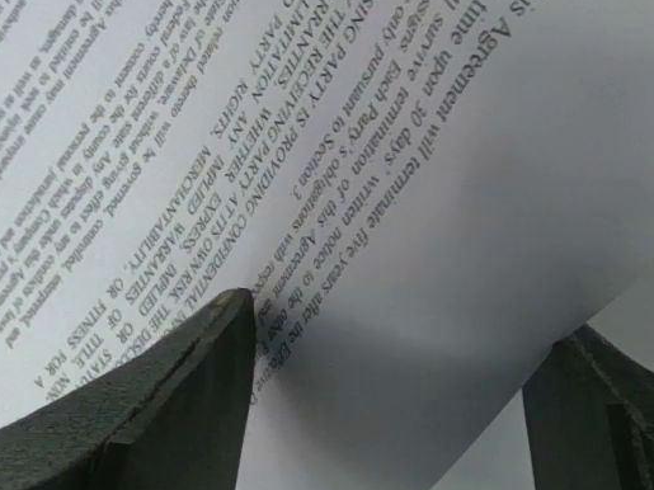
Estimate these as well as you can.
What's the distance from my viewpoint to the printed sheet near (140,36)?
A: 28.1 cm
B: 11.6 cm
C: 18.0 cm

C

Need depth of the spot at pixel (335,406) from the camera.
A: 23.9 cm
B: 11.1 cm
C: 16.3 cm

C

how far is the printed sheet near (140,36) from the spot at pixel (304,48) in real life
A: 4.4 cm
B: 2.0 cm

A

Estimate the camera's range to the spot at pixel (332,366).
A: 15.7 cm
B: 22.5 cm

A

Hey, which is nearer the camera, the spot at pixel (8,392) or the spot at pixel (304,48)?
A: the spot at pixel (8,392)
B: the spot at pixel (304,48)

B

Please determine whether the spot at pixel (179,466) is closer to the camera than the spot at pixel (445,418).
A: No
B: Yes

B

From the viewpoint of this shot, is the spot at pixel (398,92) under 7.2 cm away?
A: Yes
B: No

B

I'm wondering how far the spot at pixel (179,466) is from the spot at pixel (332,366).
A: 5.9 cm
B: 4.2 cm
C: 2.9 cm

A

